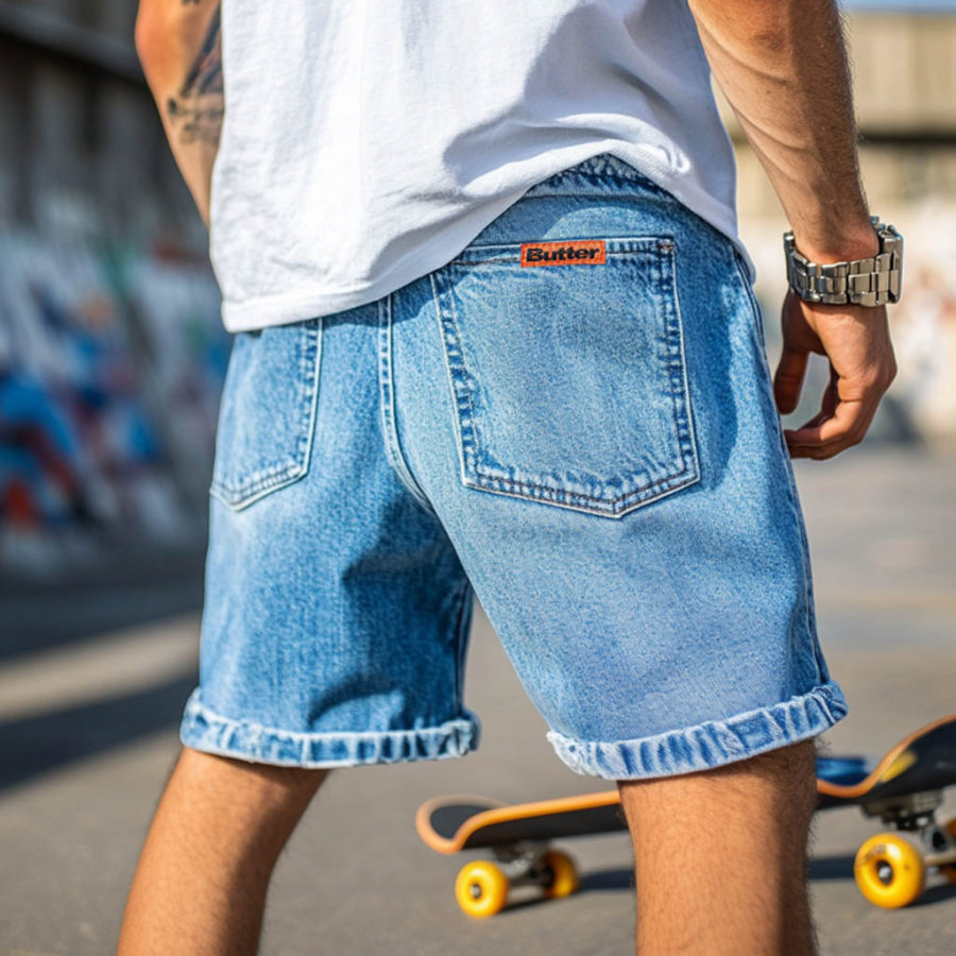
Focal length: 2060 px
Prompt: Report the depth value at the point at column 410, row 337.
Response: 56.1 inches.

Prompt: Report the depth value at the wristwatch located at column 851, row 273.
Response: 57.2 inches.

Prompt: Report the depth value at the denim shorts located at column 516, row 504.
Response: 54.6 inches.

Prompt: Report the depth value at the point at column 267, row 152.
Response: 59.4 inches.

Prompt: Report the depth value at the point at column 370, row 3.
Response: 56.5 inches.

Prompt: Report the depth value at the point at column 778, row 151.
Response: 55.9 inches.

